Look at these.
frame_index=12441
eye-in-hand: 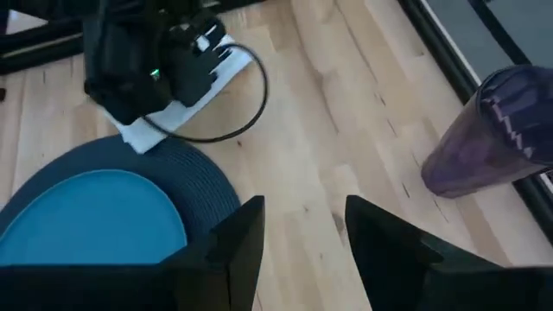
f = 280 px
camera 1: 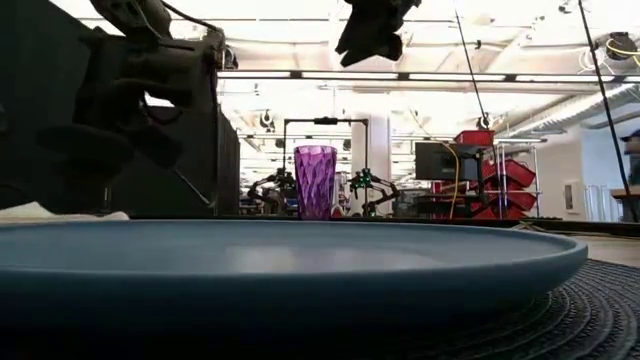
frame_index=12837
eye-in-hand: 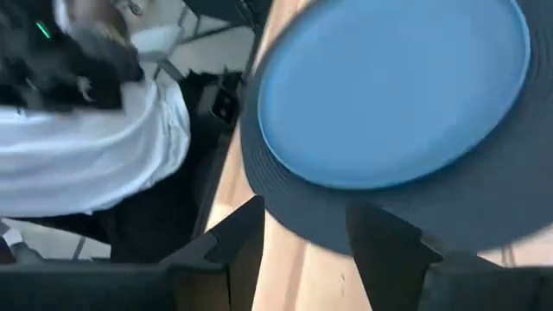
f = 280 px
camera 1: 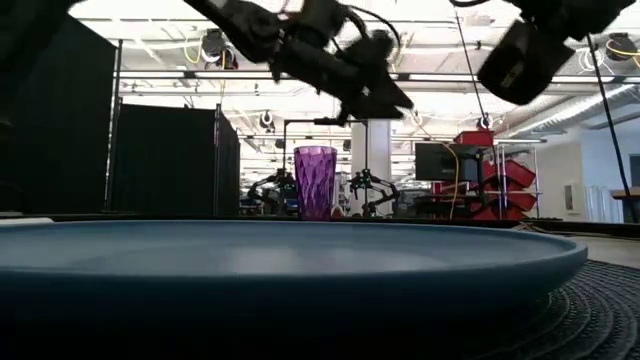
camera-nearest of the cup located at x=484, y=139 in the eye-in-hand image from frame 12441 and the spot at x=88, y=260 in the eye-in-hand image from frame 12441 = the cup located at x=484, y=139 in the eye-in-hand image from frame 12441
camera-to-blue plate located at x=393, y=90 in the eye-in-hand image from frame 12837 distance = 11.3 inches
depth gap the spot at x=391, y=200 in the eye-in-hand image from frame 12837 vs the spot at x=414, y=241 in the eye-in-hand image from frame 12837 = 7.0 inches
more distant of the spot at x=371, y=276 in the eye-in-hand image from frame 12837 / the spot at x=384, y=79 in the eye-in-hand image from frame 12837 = the spot at x=384, y=79 in the eye-in-hand image from frame 12837
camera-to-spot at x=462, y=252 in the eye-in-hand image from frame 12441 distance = 2.5 inches
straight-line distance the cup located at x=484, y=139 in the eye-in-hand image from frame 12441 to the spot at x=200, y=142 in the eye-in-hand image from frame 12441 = 13.3 inches
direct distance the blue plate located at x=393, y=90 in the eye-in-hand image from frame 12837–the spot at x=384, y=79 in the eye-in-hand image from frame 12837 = 0.7 inches
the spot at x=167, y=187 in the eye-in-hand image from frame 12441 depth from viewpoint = 15.3 inches
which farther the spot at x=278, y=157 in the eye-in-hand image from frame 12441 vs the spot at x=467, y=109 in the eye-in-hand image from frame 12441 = the spot at x=278, y=157 in the eye-in-hand image from frame 12441
